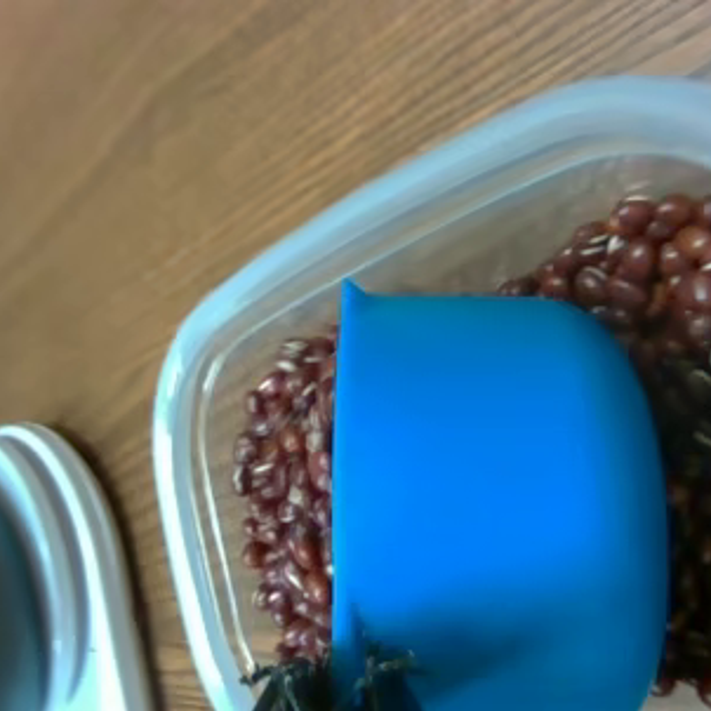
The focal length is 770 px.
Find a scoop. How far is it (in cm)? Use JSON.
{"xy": [497, 474], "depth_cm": 10.3}
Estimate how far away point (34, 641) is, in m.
0.316
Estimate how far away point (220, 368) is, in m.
0.183
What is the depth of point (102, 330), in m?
0.347
